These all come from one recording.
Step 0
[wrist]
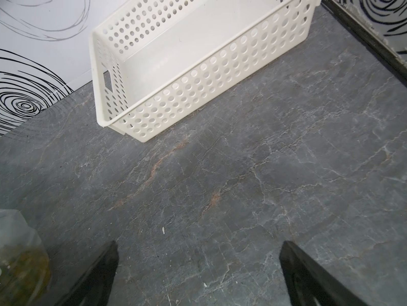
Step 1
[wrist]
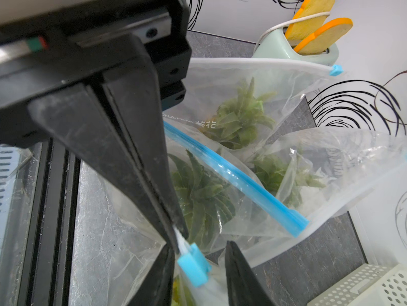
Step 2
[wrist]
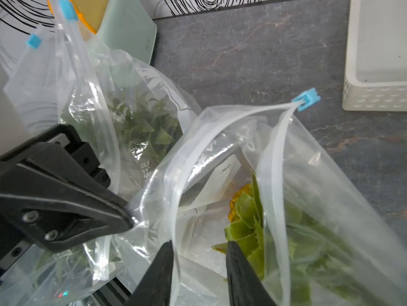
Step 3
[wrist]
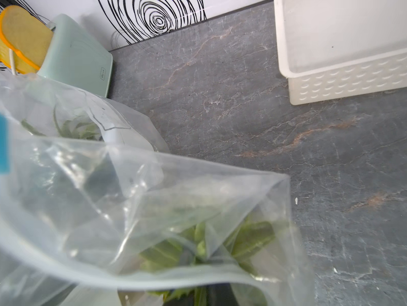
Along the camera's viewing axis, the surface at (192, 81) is 40.0 cm out.
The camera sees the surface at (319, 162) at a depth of 25.1 cm.
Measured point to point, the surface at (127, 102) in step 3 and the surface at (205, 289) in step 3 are 50.5 cm apart.
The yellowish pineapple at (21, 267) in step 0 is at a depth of 24.2 cm.
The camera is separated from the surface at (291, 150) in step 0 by 22.2 cm.
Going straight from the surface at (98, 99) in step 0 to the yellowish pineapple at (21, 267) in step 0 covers 25.6 cm.
